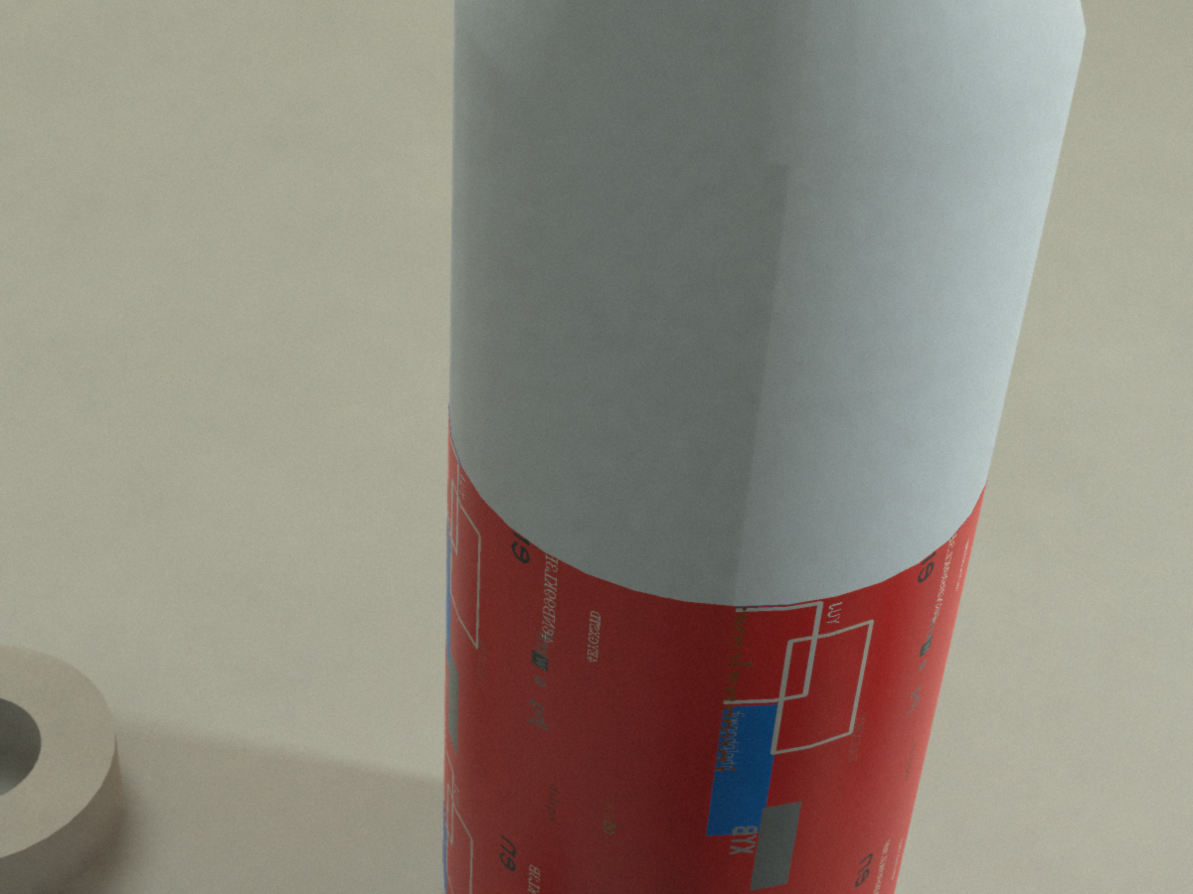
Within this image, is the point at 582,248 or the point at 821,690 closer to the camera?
the point at 582,248

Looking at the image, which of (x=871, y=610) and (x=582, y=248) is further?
(x=871, y=610)

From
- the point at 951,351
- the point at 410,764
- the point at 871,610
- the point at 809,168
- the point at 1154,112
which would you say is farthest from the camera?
the point at 1154,112

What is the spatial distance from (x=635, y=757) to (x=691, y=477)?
0.060 m

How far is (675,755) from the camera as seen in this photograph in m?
0.348

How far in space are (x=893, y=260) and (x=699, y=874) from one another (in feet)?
0.410

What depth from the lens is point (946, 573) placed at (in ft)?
1.136

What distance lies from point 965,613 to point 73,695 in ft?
0.711

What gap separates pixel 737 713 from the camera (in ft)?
1.120

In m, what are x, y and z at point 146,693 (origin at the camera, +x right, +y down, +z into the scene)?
(-0.105, 0.058, 0.514)

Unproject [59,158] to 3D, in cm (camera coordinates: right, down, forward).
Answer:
(-16.6, -8.9, 68.0)

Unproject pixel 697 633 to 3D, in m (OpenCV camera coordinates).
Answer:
(0.015, 0.028, 0.330)

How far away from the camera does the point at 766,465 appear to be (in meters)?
0.308

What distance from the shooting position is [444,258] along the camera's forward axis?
2.137ft

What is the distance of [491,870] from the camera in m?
0.392

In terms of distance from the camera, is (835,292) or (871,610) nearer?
(835,292)

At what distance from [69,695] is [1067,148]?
384 mm

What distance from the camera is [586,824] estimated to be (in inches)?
14.37

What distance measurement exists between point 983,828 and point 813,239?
0.249m

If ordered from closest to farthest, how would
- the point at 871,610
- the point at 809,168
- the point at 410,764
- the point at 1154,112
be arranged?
1. the point at 809,168
2. the point at 871,610
3. the point at 410,764
4. the point at 1154,112

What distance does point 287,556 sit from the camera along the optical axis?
1.810ft

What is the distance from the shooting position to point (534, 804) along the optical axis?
1.212ft

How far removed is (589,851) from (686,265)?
0.123 metres
